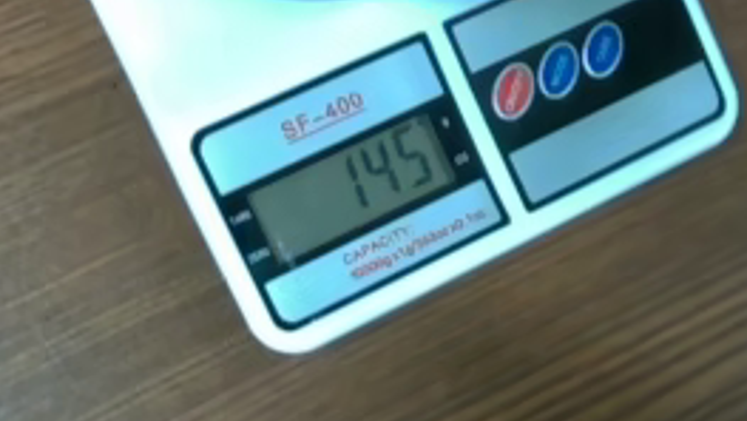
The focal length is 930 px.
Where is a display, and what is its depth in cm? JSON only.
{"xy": [387, 172], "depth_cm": 24.1}
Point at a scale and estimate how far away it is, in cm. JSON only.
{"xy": [418, 95], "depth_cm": 24.3}
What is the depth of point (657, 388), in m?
0.268
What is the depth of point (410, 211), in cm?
24.3
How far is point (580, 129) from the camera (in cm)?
25.3
